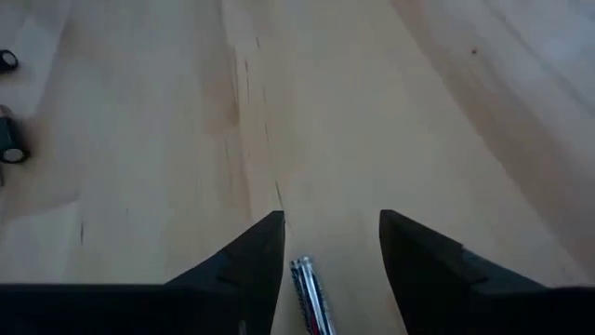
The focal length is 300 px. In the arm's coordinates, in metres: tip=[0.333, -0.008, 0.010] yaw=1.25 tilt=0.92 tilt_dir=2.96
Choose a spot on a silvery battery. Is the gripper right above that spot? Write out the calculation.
Silvery battery: pixel (314, 307)
Going straight down, the gripper lands at: (334, 240)
Offset right in the image ~ -0.009 m
Offset up in the image ~ -0.026 m
Image right, in the arm's axes = (cos(yaw), sin(yaw)) = (cos(1.25), sin(1.25)) = (0.315, 0.949)
Image up, in the arm's axes = (-sin(yaw), cos(yaw)) = (-0.949, 0.315)
Move = offset right * image right + offset up * image up = -0.009 * (0.315, 0.949) + (-0.026) * (-0.949, 0.315) = (0.022, -0.017) m
Goal = tip + move = (0.333, -0.008) + (0.022, -0.017) = (0.355, -0.025) m
Distance to move = sqrt(0.022**2 + (-0.017)**2) = 0.028 m
Lined up (within 0.02 m)? 0.028 >= 0.02, so no
